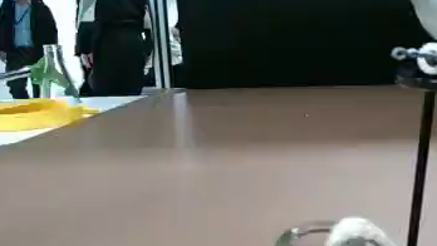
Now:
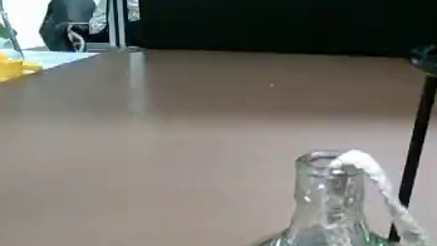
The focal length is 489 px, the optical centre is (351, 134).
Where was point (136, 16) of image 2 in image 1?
[178, 60]
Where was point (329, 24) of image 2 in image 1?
[359, 56]
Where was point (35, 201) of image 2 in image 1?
[100, 223]
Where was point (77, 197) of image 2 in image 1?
[135, 219]
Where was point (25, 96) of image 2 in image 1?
[84, 136]
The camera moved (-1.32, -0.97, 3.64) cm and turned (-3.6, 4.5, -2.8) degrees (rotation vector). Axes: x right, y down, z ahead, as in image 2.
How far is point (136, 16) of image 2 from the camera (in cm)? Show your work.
Match in image 1: (178, 60)
Lens distortion: small
Corrected for the turn = (178, 60) rotated by (3.6, -4.5, 2.8) degrees = (136, 16)
Parallax in x = 136 − 136 = 0 px, too small to triangulate
Estimated depth ≈ 129.1 cm
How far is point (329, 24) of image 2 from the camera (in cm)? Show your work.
Match in image 1: (359, 56)
Lens distortion: small
Corrected for the turn = (359, 56) rotated by (3.6, -4.5, 2.8) degrees = (325, 24)
Parallax in x = 325 − 329 = -4 px, too small to triangulate
Estimated depth ≈ 133.1 cm
